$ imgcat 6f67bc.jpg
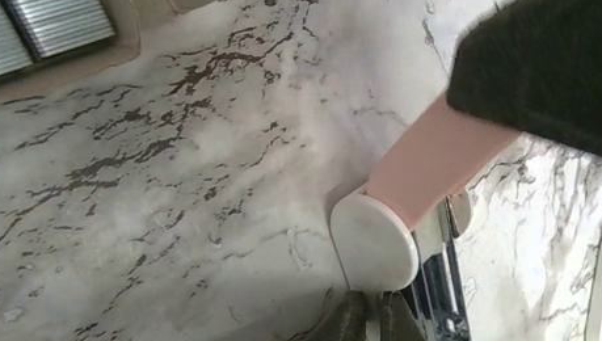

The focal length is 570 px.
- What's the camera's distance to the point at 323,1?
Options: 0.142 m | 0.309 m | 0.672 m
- 0.142 m
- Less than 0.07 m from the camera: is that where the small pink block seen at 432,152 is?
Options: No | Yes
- No
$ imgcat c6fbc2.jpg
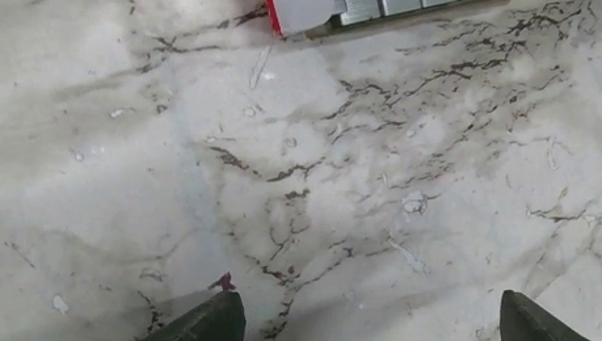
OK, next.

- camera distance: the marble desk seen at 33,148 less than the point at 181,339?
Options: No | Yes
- No
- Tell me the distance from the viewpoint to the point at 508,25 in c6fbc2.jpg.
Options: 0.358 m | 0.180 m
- 0.180 m
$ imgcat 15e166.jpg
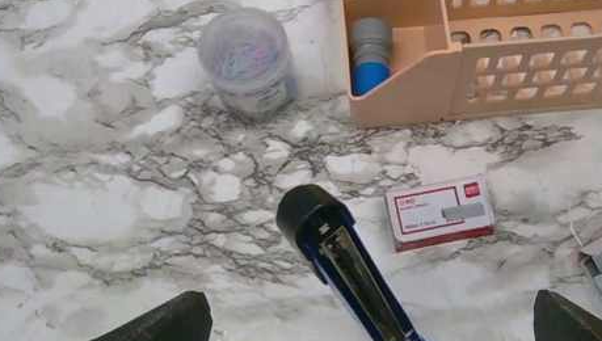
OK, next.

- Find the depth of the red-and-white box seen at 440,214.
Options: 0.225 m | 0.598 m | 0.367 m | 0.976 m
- 0.367 m
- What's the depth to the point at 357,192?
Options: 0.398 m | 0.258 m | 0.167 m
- 0.398 m
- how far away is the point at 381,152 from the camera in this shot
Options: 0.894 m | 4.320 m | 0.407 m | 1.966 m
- 0.407 m
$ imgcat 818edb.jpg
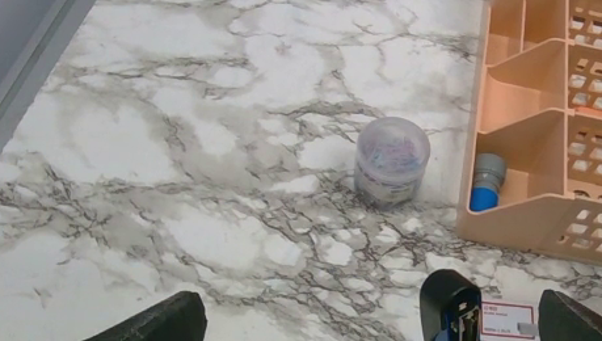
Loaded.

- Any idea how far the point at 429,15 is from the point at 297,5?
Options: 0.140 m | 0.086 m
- 0.140 m
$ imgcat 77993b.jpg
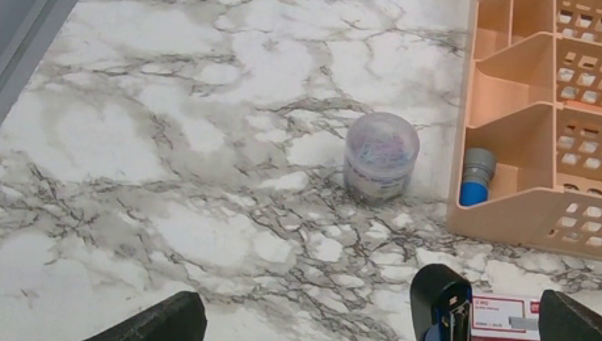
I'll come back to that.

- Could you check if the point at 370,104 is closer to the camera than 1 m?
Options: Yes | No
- Yes
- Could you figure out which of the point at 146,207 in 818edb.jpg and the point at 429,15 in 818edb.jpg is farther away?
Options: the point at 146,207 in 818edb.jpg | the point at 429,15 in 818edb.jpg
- the point at 429,15 in 818edb.jpg
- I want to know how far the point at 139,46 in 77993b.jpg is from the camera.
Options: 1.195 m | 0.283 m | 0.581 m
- 0.581 m
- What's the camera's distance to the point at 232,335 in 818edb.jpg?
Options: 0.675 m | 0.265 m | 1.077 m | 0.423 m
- 0.423 m
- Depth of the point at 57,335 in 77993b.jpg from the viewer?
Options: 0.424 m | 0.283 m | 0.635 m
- 0.424 m
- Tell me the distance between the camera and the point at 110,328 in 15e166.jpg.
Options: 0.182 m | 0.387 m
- 0.387 m
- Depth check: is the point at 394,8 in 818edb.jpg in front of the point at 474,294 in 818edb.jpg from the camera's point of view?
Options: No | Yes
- No
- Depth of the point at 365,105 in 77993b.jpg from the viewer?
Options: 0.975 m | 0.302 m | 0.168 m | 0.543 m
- 0.543 m
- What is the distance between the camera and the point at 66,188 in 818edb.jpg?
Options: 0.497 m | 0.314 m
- 0.497 m
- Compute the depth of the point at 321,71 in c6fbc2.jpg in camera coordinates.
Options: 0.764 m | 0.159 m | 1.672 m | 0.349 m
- 0.159 m
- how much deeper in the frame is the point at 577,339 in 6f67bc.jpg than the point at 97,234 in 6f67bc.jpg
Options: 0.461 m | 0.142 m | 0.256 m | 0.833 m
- 0.142 m
